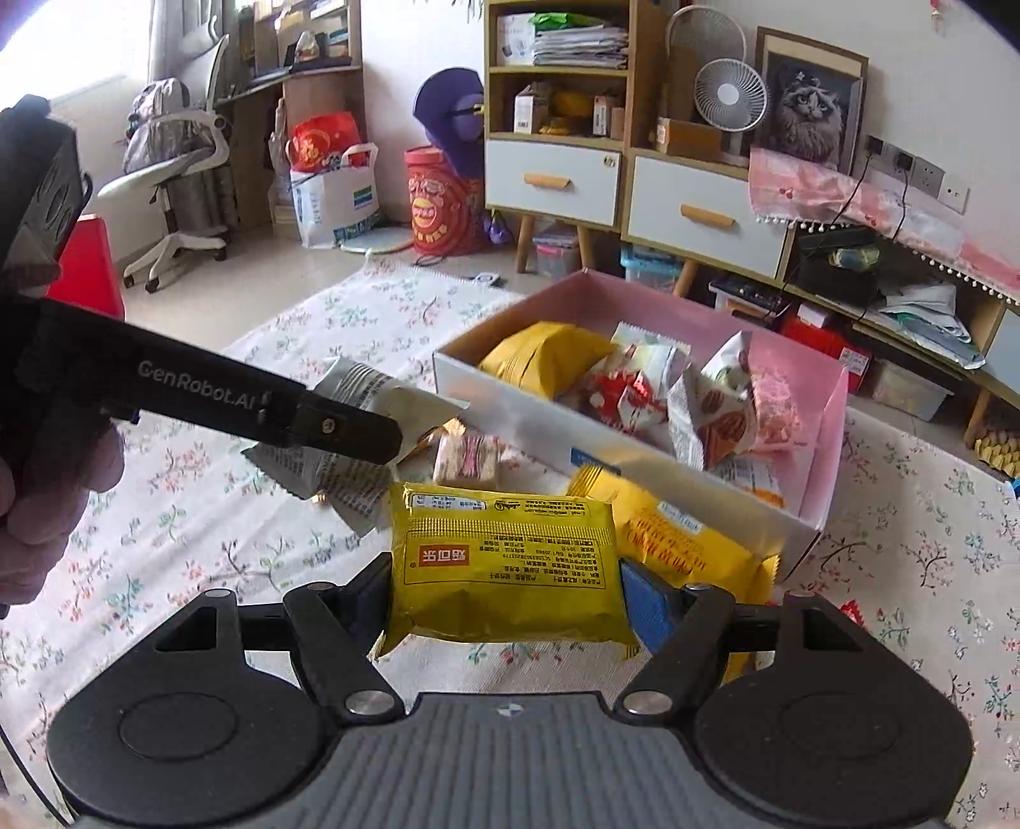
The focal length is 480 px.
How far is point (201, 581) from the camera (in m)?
0.215
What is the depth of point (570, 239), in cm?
112.7
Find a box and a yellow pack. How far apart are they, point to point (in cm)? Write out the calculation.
Box: at (547, 430), depth ≈ 26.1 cm
Yellow pack: at (483, 565), depth ≈ 12.1 cm
Difference in the image plane ≈ 4.9 cm
Depth difference = 26.1 - 12.1 = 14.0 cm
Straight-line distance = √(difference in the image plane² + depth difference²) = √(4.9² + 14.0²) = 14.8 cm
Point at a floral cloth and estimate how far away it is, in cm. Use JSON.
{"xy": [231, 534], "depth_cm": 24.2}
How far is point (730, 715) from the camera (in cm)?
5.0
